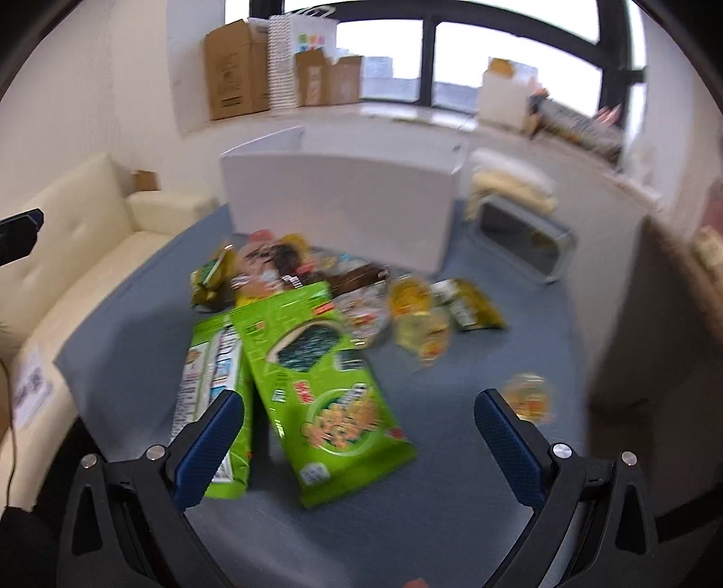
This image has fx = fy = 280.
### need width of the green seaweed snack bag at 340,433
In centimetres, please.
7.1

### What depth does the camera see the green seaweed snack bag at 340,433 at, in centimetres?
15.7

